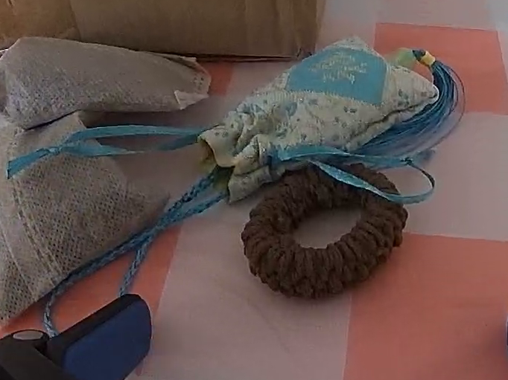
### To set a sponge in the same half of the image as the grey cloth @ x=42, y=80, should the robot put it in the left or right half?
left

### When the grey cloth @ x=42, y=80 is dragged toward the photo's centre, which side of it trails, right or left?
left

